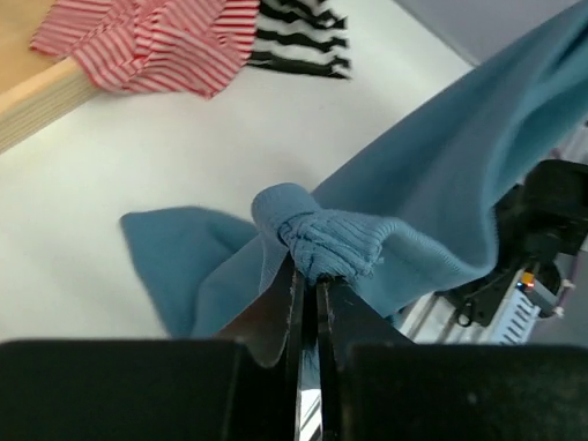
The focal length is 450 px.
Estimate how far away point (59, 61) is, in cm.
45.7
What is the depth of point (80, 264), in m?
0.402
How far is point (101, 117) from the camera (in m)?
0.464
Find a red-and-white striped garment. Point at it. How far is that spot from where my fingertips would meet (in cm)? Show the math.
Where the fingertips would meet: at (314, 266), depth ≈ 14.9 cm
Red-and-white striped garment: at (153, 13), depth ≈ 45.1 cm
Forward = object depth − fingertip depth = 45.1 − 14.9 = 30.2 cm
Right of the fingertips ≈ -16.7 cm
Down from the fingertips ≈ -21.5 cm
Distance = √(forward² + right² + down²) = √(30.2² + (-16.7)² + (-21.5)²) = 40.7 cm
